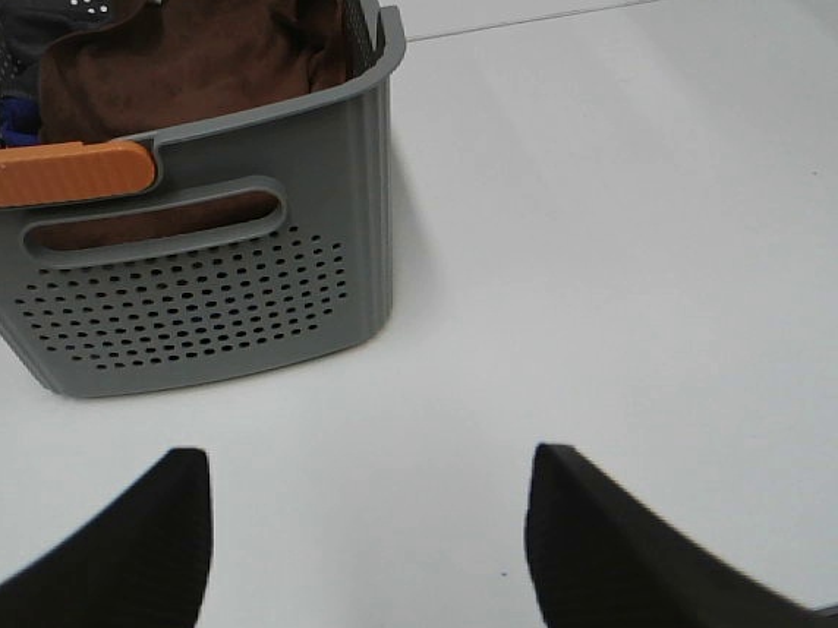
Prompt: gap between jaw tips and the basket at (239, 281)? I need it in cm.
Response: 27.6 centimetres

